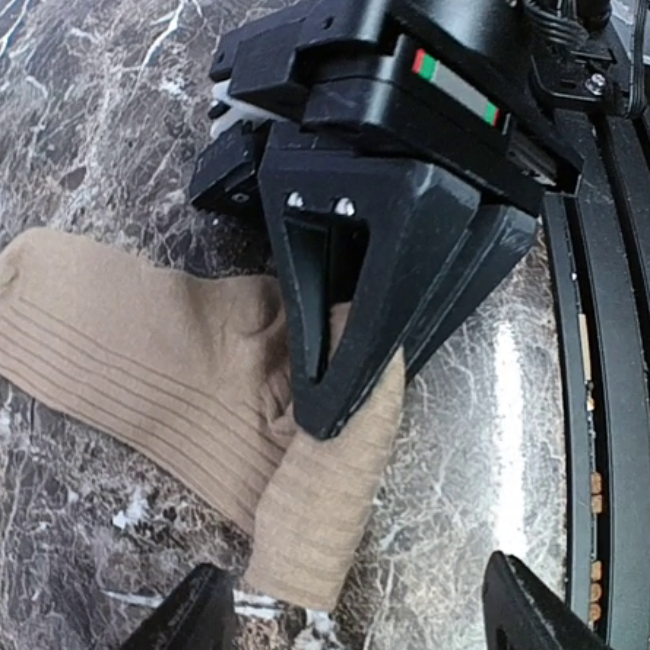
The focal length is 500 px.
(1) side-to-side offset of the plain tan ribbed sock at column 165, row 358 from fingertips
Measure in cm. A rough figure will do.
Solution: For the plain tan ribbed sock at column 165, row 358: 8 centimetres left.
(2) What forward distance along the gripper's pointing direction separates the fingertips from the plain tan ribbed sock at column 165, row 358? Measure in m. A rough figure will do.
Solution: 0.11 metres.
